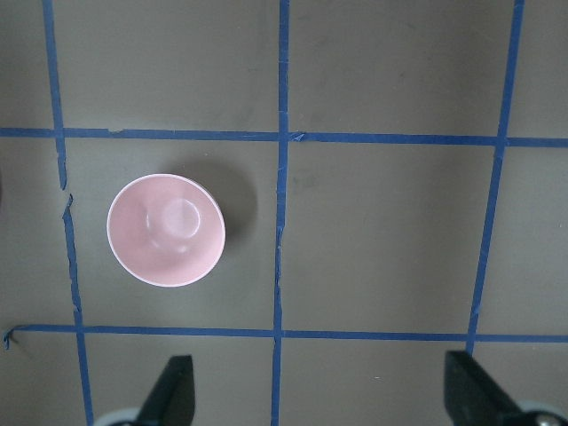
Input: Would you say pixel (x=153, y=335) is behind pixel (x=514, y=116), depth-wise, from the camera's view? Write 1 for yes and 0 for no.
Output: 1
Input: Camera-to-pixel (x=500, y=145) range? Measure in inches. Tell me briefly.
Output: 17.4in, roughly.
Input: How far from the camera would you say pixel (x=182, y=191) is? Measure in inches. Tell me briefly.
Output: 17.6in.
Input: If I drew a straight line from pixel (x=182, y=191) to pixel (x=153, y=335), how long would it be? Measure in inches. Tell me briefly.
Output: About 7.4in apart.
